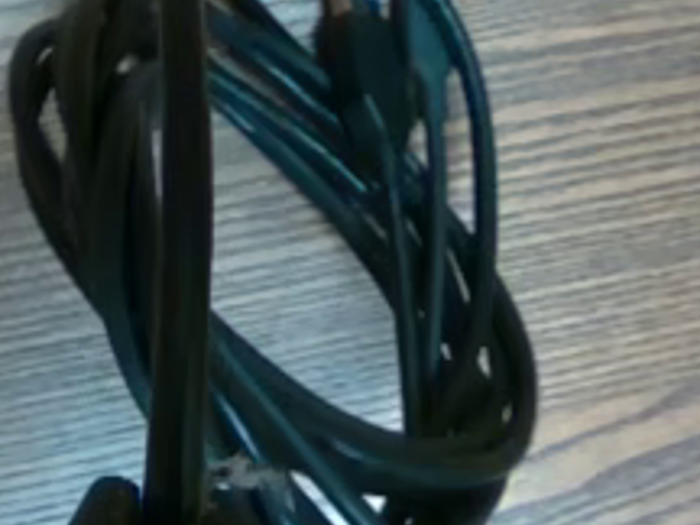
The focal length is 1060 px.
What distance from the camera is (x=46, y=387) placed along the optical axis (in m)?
0.245

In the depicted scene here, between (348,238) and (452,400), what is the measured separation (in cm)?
4.6

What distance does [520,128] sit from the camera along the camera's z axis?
254mm

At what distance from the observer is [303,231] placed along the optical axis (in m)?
0.249

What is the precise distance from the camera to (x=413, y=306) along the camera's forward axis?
0.221 m

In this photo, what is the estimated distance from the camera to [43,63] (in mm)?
215

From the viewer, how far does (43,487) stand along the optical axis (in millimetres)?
251

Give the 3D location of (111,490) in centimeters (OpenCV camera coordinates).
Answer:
(-2.0, 1.9, 8.9)

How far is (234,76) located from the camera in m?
0.225

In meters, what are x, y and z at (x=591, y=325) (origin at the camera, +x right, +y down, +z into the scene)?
(0.057, 0.015, 0.271)

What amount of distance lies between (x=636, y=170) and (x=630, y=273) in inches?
1.00

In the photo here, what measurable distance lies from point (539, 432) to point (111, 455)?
0.346ft

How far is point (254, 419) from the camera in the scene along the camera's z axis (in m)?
0.167

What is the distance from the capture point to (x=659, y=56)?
25.7 cm

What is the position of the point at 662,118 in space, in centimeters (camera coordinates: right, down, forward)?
(7.3, -3.5, 26.1)
